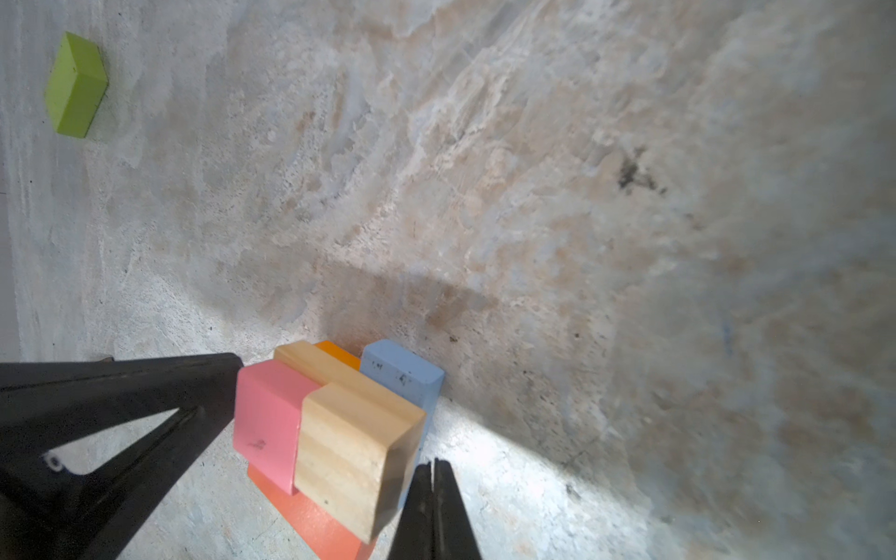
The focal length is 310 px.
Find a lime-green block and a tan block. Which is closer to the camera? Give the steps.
Lime-green block: at (76, 88), depth: about 20.9 cm
Tan block: at (359, 442), depth: about 8.2 cm
Compare the depths: 8.2 < 20.9
Closer to the camera: tan block
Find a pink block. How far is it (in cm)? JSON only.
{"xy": [272, 388], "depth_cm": 9.9}
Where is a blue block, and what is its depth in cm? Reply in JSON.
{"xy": [393, 366], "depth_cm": 11.1}
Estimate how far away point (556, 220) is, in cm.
9.5
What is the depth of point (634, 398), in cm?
9.0
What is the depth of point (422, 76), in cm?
11.0
